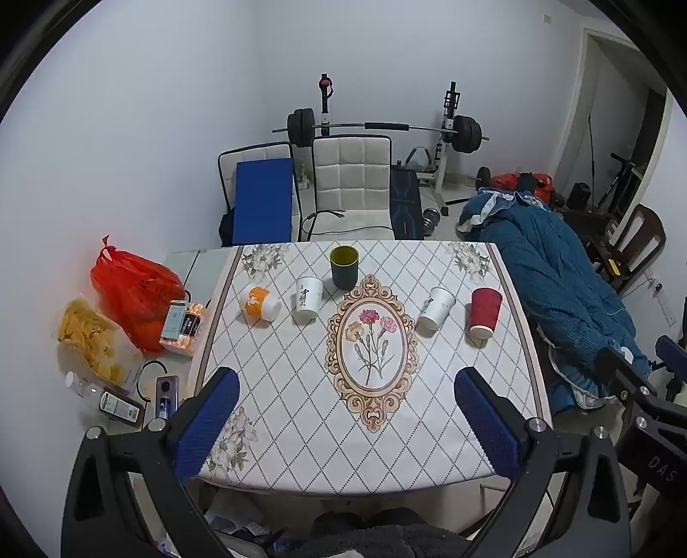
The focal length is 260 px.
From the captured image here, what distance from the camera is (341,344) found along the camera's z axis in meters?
0.623

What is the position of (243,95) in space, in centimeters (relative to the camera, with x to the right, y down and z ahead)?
(-67.0, -127.7, 127.0)

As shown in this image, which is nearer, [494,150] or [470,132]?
[470,132]

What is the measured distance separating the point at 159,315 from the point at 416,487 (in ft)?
2.495

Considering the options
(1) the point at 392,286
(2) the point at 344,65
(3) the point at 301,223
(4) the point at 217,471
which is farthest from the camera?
(2) the point at 344,65

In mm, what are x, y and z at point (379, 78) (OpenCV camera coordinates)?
(279, -1753, 1643)

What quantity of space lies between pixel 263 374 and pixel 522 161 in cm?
307.9

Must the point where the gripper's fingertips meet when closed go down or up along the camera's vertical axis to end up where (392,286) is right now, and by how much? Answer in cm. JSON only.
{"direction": "up", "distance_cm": 4.4}

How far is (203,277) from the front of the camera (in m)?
0.767

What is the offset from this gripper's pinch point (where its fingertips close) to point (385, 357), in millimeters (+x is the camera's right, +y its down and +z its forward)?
(94, 123, 470)

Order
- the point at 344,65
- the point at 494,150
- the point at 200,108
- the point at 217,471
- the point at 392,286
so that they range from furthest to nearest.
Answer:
1. the point at 494,150
2. the point at 344,65
3. the point at 200,108
4. the point at 392,286
5. the point at 217,471

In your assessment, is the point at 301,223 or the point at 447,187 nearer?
the point at 301,223

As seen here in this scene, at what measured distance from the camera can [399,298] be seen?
2.296 ft

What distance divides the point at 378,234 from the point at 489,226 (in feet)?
3.005

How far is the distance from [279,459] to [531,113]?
3144mm

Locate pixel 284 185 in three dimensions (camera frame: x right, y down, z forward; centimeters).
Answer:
(-30.5, -52.1, 121.3)

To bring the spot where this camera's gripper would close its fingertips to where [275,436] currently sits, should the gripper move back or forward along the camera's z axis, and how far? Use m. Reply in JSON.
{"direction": "forward", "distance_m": 0.357}

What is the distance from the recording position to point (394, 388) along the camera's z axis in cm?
55.2

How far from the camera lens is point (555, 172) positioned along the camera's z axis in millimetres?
2122

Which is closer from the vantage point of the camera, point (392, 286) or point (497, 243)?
point (392, 286)

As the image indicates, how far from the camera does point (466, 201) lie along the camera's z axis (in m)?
2.286

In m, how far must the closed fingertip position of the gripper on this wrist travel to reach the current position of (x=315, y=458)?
0.458

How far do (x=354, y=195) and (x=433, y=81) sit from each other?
145.2cm

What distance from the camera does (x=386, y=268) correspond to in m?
0.765

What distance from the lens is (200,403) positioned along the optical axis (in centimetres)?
8.0

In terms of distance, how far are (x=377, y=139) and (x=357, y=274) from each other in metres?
0.862

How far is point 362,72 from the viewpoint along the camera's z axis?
1597 millimetres
